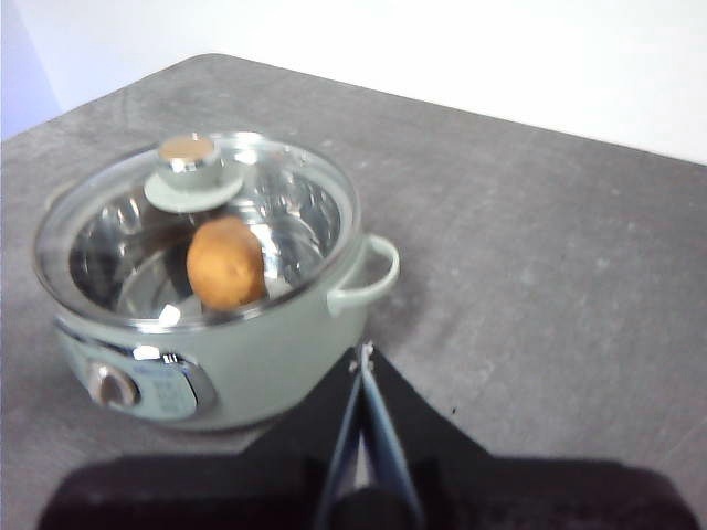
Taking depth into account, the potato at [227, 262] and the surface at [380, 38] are 58.7 centimeters apart.
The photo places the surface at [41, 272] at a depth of 33.9 centimeters.
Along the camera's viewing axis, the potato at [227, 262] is 39.6 centimeters out.
